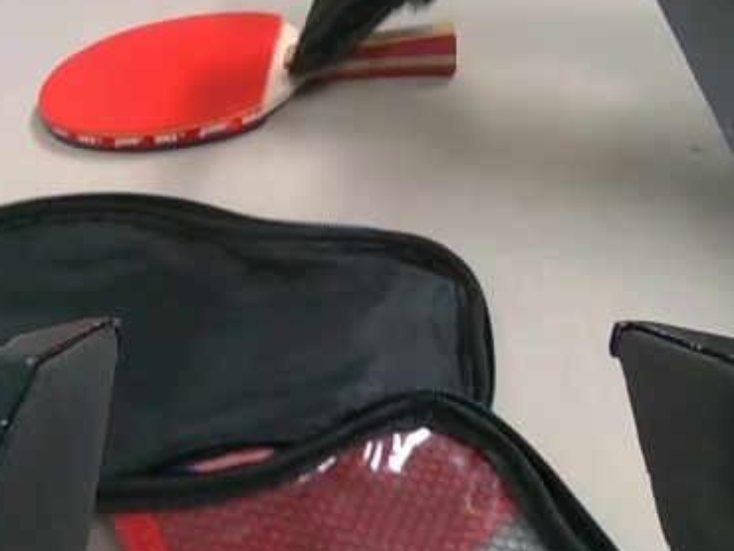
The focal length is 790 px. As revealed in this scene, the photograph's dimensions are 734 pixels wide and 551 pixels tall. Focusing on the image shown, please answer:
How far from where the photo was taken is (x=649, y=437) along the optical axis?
0.323ft

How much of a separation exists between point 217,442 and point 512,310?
12.2cm

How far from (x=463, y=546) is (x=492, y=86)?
275mm

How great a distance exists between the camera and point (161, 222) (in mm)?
360

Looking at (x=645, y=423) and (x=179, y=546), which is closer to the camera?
(x=645, y=423)

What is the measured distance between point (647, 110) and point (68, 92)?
33.2 centimetres

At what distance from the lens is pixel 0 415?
0.221ft

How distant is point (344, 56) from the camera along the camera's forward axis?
0.443 meters

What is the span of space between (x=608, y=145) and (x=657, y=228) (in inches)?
2.53

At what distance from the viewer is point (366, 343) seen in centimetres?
28.9

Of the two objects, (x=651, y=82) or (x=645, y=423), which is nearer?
(x=645, y=423)

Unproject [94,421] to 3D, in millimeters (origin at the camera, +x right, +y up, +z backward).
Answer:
(-31, -17, -89)

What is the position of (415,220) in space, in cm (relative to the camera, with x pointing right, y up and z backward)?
(2.1, 2.4, -35.2)

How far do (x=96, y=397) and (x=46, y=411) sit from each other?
17mm

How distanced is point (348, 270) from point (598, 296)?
0.321ft

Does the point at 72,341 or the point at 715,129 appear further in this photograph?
the point at 715,129

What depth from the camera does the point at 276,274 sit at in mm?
328

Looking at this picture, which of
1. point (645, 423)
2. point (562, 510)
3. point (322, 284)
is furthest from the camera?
point (322, 284)

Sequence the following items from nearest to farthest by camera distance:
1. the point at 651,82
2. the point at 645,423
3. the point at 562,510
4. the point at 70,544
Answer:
the point at 70,544 < the point at 645,423 < the point at 562,510 < the point at 651,82

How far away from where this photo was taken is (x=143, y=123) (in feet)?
1.418

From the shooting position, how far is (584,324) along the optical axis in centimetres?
29.6

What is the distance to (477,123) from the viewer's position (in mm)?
408

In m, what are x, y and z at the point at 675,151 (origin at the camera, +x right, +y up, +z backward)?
(0.143, 0.057, -0.374)
